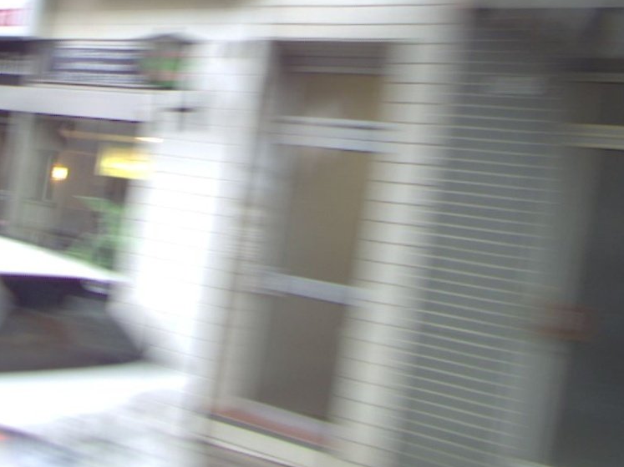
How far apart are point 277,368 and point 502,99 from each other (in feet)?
7.72

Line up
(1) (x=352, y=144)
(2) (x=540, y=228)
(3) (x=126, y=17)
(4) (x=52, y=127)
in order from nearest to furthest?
1. (2) (x=540, y=228)
2. (1) (x=352, y=144)
3. (3) (x=126, y=17)
4. (4) (x=52, y=127)

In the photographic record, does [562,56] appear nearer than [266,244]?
Yes

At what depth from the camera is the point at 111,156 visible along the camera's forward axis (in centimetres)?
1299

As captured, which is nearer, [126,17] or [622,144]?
[622,144]

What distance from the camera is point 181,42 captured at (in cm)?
548

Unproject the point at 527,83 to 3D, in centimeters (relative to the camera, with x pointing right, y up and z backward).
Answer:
(123, 85, -513)

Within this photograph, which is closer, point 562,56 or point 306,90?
point 562,56

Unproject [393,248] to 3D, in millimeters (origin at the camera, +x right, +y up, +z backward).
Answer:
(480, -86, -5332)

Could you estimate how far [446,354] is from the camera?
203 inches

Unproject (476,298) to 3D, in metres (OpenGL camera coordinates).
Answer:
(0.94, -0.37, -5.11)

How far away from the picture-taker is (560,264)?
5.18 metres

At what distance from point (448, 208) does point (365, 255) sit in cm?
75

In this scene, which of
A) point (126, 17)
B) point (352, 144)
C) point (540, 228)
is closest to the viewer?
point (540, 228)

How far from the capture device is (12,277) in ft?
8.49

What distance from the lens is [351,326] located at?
227 inches

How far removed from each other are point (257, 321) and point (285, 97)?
5.24ft

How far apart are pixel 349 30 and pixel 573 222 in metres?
1.82

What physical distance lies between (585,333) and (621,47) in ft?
5.13

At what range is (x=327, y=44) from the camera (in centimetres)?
594

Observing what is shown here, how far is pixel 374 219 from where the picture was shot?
18.5ft

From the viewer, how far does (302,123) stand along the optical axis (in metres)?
6.06

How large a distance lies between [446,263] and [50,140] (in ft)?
12.0
